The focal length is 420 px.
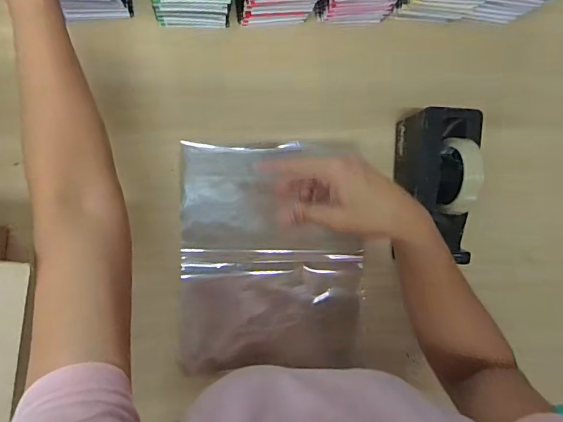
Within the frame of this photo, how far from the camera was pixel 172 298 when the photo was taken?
0.61 metres

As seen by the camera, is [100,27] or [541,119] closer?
[100,27]

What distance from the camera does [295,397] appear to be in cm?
30.3

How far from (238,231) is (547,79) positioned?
0.66 metres

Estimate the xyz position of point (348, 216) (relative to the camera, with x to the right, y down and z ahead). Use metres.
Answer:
(0.058, 0.005, 0.371)

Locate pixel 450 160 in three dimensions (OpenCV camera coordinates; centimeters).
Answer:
(20.8, -6.2, 53.7)

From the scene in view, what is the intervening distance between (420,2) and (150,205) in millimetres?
460

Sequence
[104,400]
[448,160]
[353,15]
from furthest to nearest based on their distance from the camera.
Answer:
[353,15]
[448,160]
[104,400]

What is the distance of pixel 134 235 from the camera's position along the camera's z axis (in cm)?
60.2

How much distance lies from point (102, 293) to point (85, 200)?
0.288ft

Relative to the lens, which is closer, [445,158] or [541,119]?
[445,158]

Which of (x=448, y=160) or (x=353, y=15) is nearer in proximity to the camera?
(x=448, y=160)

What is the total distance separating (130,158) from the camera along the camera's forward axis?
1.961 ft

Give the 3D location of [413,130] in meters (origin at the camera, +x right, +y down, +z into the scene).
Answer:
(0.174, -0.107, 0.572)

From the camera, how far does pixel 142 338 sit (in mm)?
567

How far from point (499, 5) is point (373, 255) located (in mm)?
368

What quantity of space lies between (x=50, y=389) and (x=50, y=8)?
12.70 inches

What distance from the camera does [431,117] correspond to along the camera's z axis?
55.2cm

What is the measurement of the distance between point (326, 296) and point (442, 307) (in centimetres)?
23.9

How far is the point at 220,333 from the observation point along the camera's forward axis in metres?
0.79

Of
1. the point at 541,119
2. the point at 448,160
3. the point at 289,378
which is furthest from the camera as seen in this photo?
the point at 541,119

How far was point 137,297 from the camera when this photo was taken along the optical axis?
587 mm

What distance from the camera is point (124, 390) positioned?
0.825 ft
